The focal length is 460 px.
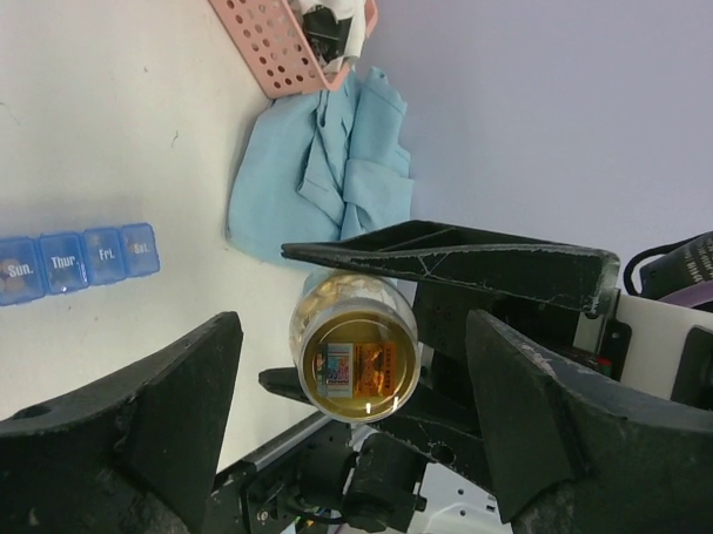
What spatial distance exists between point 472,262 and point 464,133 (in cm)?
58.8

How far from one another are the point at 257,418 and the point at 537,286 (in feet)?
1.256

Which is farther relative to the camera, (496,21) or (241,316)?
(496,21)

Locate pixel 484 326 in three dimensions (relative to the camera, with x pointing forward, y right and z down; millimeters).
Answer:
(127, 35, 17)

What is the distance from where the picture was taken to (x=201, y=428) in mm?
110

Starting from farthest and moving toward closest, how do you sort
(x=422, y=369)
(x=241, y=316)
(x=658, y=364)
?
(x=241, y=316) → (x=422, y=369) → (x=658, y=364)

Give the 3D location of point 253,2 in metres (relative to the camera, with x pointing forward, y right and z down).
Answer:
(0.432, -0.099, -0.253)

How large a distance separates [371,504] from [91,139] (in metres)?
0.390

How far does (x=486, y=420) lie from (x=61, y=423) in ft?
0.325

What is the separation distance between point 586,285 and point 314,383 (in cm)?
9.6

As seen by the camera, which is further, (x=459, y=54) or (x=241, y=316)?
(x=459, y=54)

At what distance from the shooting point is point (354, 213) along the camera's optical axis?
0.608m

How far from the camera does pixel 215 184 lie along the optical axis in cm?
44.2

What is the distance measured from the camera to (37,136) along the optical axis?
303mm

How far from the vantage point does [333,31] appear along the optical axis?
0.461 metres

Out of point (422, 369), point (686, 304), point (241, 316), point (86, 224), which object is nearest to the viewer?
point (686, 304)

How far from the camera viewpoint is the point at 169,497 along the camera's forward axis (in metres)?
0.092

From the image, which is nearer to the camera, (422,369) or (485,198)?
(422,369)

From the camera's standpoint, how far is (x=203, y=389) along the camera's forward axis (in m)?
0.112

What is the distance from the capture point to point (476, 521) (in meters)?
0.413

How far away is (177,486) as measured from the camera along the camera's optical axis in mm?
97

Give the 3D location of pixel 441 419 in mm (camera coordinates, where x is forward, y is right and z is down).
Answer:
(178, 33, 59)

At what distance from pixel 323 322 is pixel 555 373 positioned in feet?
0.236
